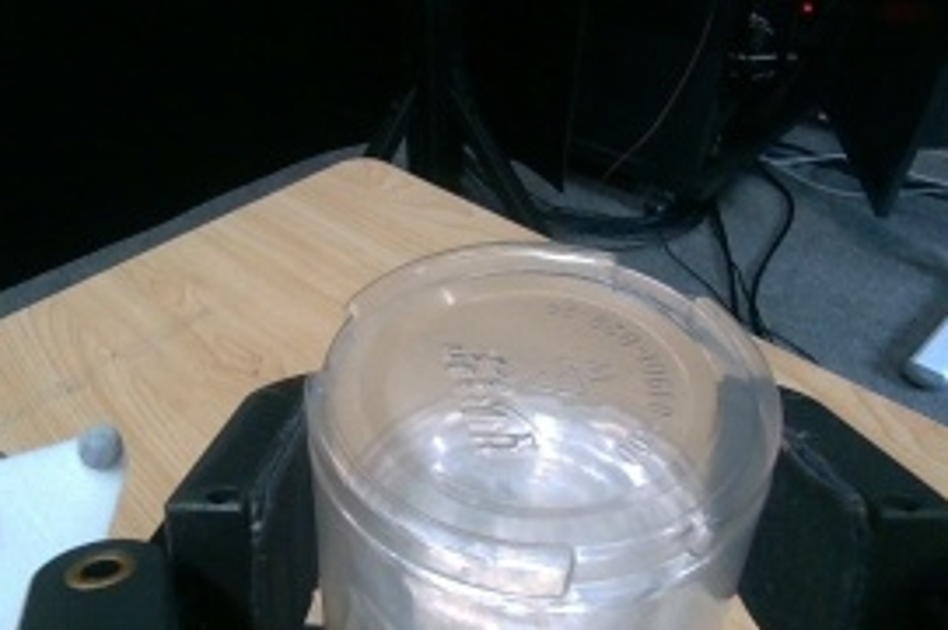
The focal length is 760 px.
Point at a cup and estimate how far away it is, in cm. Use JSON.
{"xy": [543, 397], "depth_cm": 8.9}
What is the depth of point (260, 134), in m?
1.515
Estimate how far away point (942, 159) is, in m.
1.764
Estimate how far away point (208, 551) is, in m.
0.073
